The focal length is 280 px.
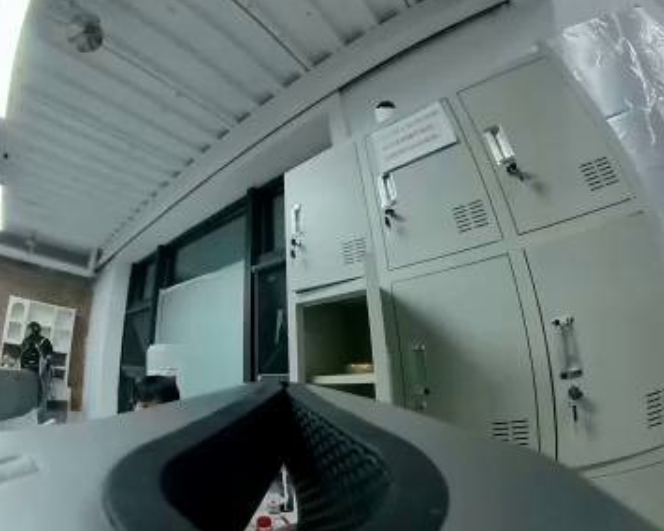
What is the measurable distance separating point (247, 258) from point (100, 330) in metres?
2.967

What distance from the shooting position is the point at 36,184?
194.6 centimetres

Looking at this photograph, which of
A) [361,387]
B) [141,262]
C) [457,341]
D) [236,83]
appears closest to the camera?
[457,341]

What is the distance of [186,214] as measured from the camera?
2.527 metres

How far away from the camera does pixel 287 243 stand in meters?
0.873

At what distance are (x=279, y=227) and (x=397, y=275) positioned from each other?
170.2 cm

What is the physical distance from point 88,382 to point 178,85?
4.139 metres

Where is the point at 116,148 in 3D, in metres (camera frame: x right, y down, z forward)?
(-1.818, -1.008, 1.890)

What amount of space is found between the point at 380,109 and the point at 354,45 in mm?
1033

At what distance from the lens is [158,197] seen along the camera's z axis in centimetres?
258.5

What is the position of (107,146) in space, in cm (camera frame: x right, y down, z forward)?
(-188.7, -101.9, 184.1)

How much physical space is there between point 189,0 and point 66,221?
3286mm

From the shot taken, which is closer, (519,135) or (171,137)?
(519,135)

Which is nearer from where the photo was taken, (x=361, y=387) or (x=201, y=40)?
(x=361, y=387)

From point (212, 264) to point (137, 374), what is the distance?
182.8 centimetres

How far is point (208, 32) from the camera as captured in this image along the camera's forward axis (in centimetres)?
123.7

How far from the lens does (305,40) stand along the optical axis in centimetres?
141.4

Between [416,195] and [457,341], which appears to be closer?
[457,341]

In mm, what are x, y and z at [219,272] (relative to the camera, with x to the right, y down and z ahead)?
(-979, 62, 2345)

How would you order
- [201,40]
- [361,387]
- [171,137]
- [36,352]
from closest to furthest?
[361,387], [201,40], [171,137], [36,352]

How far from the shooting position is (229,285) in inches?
87.59

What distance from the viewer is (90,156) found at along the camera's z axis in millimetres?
1872

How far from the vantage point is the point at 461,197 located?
24.34 inches
